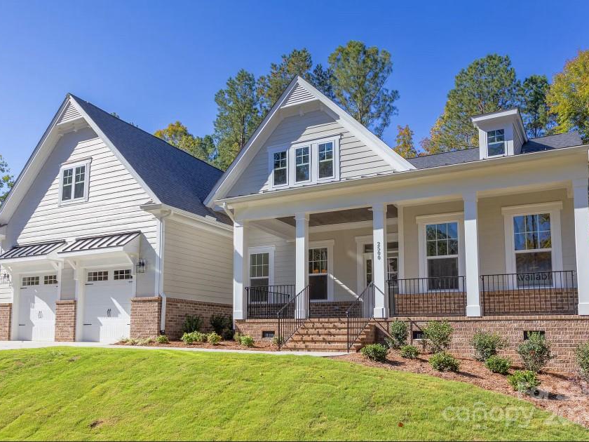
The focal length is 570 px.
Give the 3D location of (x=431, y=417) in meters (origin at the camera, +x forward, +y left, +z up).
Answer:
(8.11, -1.94, -2.77)

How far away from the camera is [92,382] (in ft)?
35.2

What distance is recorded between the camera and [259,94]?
4029 centimetres

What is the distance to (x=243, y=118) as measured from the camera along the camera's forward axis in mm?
40538

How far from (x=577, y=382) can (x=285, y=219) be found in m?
10.8

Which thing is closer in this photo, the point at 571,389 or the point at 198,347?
the point at 571,389

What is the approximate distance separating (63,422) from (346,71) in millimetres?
30752

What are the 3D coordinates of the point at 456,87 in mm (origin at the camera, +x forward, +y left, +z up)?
(34825, -9851, 8108)

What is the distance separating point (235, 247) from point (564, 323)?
9398 mm

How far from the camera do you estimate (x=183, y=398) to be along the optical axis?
929cm

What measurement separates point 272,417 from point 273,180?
11313 millimetres

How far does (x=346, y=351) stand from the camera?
13.6 metres

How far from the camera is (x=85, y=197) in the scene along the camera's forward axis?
20.5 metres

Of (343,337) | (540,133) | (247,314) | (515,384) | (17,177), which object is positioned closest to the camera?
(515,384)

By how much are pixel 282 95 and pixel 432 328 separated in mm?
9393

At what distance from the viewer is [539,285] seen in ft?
48.9

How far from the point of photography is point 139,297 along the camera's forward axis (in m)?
18.2

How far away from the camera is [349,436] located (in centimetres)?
759

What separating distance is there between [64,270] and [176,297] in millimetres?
4669

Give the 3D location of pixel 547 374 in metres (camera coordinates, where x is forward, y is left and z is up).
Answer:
(11.43, -5.04, -3.07)

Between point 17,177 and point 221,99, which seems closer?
point 17,177

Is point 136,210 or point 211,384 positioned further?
point 136,210

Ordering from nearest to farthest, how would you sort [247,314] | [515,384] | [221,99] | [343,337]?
[515,384], [343,337], [247,314], [221,99]
